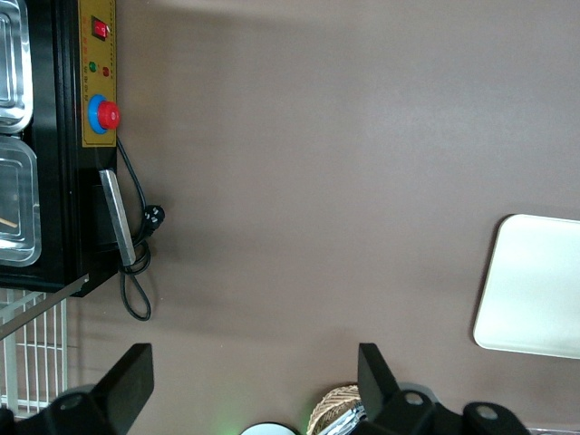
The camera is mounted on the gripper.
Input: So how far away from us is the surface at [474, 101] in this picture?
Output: 0.567m
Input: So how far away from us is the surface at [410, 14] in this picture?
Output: 0.544m
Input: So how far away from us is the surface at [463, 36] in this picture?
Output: 0.548m
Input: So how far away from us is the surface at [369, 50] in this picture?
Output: 0.556m
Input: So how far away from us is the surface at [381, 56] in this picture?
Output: 0.557m
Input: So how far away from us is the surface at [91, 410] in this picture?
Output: 0.090m
